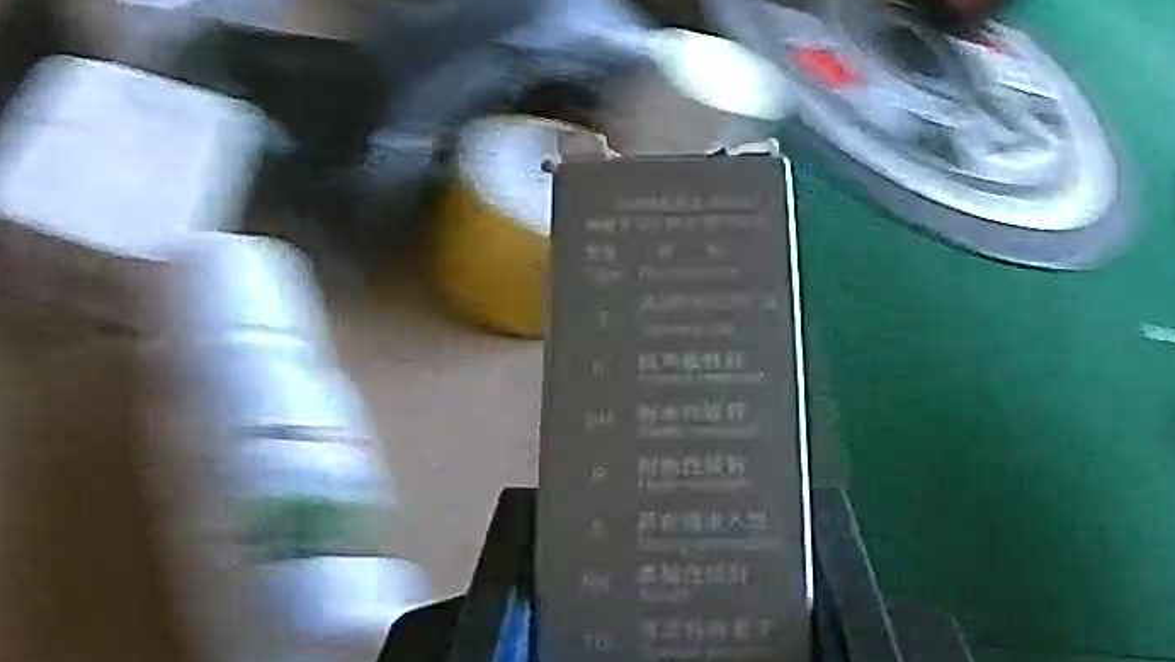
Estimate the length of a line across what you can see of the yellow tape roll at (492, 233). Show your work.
Real size ≈ 4.7 cm
Edge pixels: (473, 322), (538, 118)
Size in the image = √((538 - 473)² + (322 - 118)²) = 214 px
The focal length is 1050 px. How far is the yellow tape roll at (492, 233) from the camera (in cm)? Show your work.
Distance = focal length × real size / size in the image = 1050 × 4.7 / 214 = 23.1 cm
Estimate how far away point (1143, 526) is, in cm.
28.5
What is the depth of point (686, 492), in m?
0.105
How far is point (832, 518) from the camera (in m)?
0.112
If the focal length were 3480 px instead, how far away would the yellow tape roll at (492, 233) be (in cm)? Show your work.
Distance = focal length × real size / size in the image = 3480 × 4.7 / 214 = 76.4 cm
